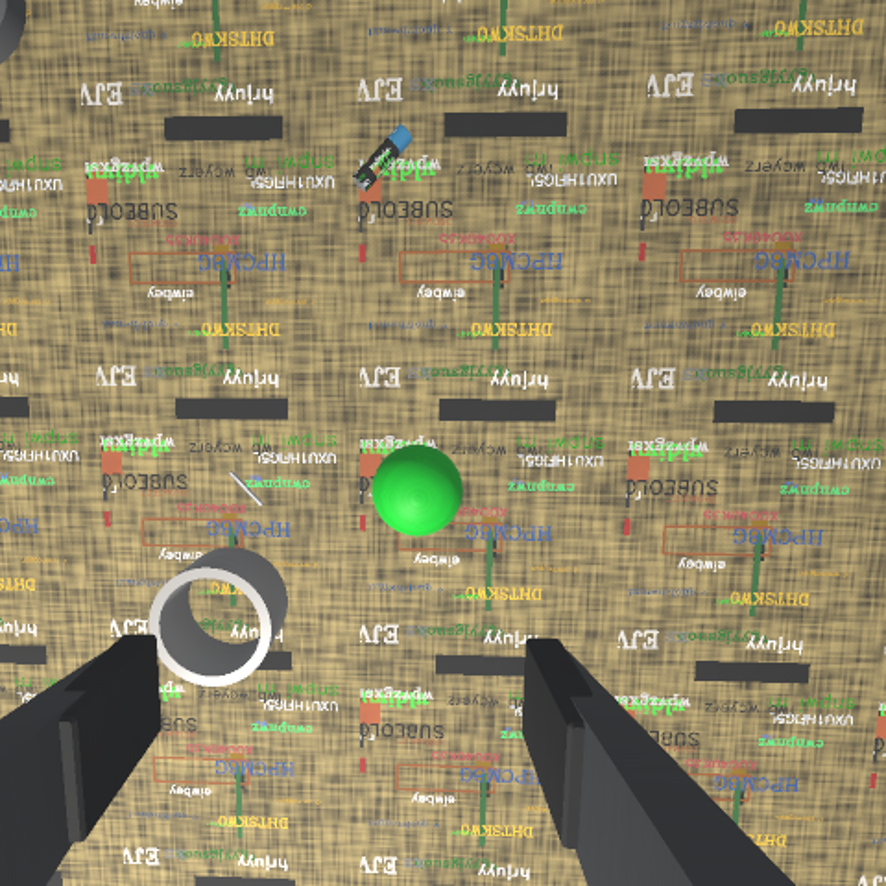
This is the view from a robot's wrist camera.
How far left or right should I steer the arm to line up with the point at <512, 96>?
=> 3.7 inches to the right.
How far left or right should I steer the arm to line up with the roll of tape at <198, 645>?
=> 6.0 inches to the left.
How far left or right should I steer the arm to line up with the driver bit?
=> 4.4 inches to the left.
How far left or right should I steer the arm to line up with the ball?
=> 0.9 inches to the right.
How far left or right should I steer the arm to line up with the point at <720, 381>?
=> 10.2 inches to the right.
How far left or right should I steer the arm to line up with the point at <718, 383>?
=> 10.2 inches to the right.
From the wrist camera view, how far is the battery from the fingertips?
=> 14.3 inches.
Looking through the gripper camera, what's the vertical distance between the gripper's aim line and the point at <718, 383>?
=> 2.2 inches up.
